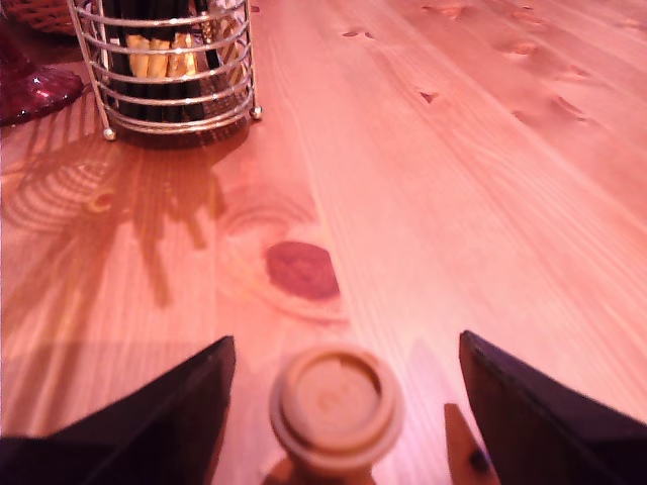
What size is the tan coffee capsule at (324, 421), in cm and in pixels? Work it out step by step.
True span ≈ 2.9 cm
Opposite edges: (290, 456), (383, 363)
Apparent span = √((383 - 290)² + (456 - 363)²) = 132 px
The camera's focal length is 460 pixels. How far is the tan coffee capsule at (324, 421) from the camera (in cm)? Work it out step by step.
Depth = focal length · true span / apparent span = 460 · 2.9 / 132 = 10.1 cm
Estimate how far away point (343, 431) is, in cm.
9.6
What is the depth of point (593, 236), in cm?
19.6
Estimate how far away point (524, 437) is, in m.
0.090
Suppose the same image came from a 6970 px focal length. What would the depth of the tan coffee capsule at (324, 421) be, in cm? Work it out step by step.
Depth = focal length · true span / apparent span = 6970 · 2.9 / 132 = 153.1 cm
